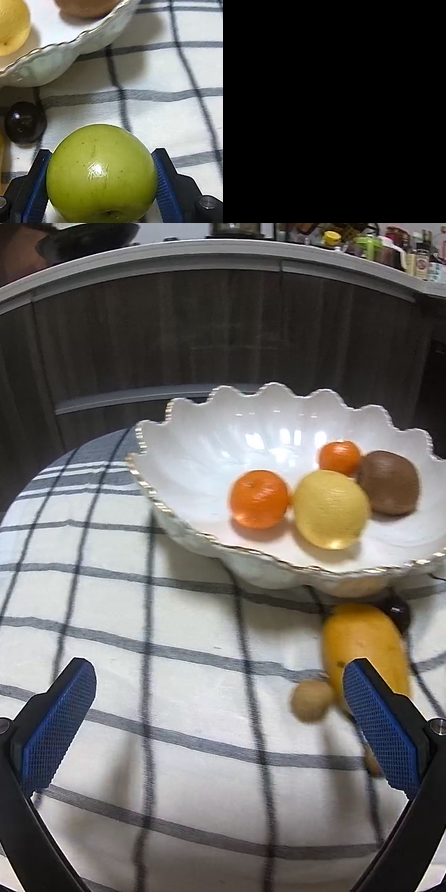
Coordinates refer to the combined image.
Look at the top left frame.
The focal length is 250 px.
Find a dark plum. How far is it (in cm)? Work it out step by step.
Pixel: (25, 123)
Edges: (6, 114), (43, 132)
Span in the image = sqrt((43 - 6)^2 + (132 - 114)^2) = 41 px
True span: about 2.8 cm
Depth = focal length * true span / span in the image = 250 * 2.8 / 41 = 17.1 cm
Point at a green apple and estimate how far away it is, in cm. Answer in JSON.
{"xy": [102, 181], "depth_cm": 8.5}
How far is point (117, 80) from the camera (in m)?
0.196
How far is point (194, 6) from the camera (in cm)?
24.8
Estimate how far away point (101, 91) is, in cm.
18.4
